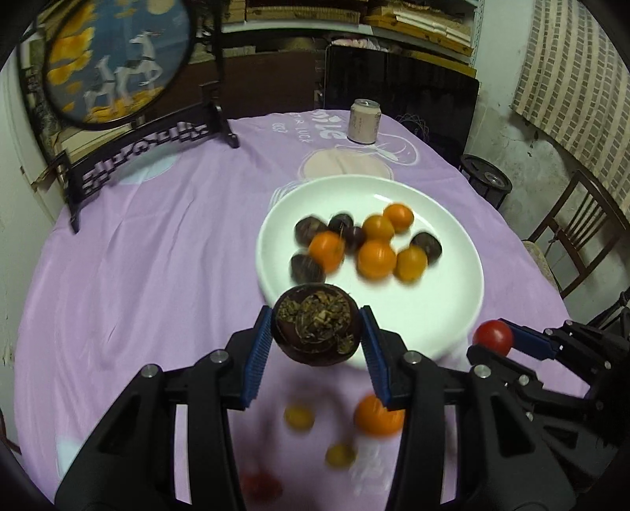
(1) Which has the larger depth value, pixel (x=362, y=218) or pixel (x=261, y=117)? Tell me briefly.
Solution: Farther: pixel (x=261, y=117)
(2) Which has the larger depth value, pixel (x=170, y=342) or pixel (x=147, y=200)? Tell me briefly.
Solution: Farther: pixel (x=147, y=200)
(3) Which has the larger depth value, pixel (x=347, y=70) or pixel (x=299, y=277)? Tell me briefly.
Solution: Farther: pixel (x=347, y=70)
(4) Determine whether pixel (x=458, y=245) is located at a distance greater than 8.4 inches from the camera.
Solution: yes
(5) How far apart are pixel (x=170, y=342) and pixel (x=458, y=245) in real space, point to point? [inches] Answer in a sentence.
Solution: I get 13.6 inches.
